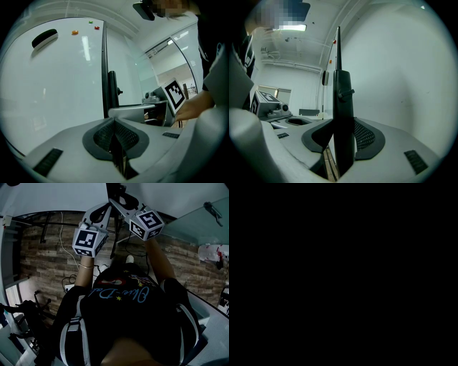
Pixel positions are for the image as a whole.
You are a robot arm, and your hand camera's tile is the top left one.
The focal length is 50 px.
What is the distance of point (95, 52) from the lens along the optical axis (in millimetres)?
693

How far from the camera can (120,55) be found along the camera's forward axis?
0.99 meters

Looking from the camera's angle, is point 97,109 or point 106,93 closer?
point 106,93

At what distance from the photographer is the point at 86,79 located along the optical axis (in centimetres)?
55.7

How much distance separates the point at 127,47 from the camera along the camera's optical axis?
1.30 meters

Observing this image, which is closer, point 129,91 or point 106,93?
point 106,93

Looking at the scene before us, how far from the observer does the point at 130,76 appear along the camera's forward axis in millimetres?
1000

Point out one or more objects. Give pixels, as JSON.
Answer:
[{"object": "whiteboard", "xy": [54, 93]}]

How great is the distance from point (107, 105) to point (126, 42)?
6.802 feet

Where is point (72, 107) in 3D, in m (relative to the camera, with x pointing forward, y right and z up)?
(0.421, -0.392, -0.150)

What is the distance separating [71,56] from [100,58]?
40.2 cm

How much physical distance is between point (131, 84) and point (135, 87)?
12.8 centimetres

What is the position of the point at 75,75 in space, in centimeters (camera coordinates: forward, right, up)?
(49.1, -42.1, 16.7)

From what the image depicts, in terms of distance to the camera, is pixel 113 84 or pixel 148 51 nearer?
pixel 113 84

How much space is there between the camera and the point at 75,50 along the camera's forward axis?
1.727 feet

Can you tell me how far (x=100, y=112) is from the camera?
563mm

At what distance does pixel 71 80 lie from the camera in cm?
46.1

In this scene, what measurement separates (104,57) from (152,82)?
95.3 centimetres
